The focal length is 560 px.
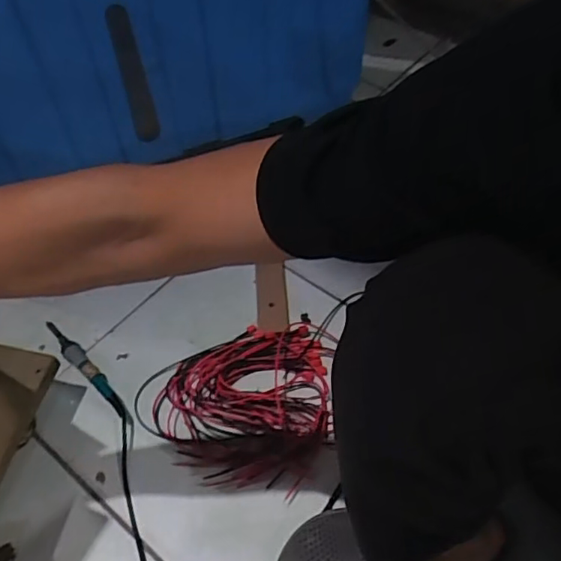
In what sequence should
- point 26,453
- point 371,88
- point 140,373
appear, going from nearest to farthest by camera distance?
1. point 26,453
2. point 140,373
3. point 371,88

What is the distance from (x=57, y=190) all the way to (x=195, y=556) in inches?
18.37

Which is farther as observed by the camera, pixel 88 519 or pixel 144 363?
pixel 144 363

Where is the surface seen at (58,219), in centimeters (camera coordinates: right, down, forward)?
(-12.3, -3.4, 31.1)

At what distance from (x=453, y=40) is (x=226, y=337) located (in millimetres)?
943

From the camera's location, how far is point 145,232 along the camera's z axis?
31.4 cm

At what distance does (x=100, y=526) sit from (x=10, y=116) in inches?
19.66

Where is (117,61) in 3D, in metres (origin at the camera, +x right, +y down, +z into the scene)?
(-0.195, -0.263, 0.672)

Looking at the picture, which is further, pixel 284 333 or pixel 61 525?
pixel 284 333

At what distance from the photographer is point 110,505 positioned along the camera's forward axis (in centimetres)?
65.2

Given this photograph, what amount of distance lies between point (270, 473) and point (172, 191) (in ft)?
1.50

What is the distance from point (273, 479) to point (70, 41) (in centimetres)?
55.1

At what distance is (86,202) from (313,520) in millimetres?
459

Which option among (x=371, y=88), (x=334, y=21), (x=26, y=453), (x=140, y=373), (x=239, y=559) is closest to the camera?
(x=239, y=559)

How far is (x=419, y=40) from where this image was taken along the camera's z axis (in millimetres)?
1242

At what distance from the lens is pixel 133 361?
2.510 feet

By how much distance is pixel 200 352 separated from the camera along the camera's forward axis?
76.3 centimetres

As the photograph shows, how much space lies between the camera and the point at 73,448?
695mm

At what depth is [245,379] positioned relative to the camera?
72.8 cm

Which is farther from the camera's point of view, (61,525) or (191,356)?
(191,356)

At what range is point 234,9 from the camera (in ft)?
2.60

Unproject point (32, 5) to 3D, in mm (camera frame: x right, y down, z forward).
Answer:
(-258, -286, 583)

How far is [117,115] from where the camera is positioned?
0.75 metres
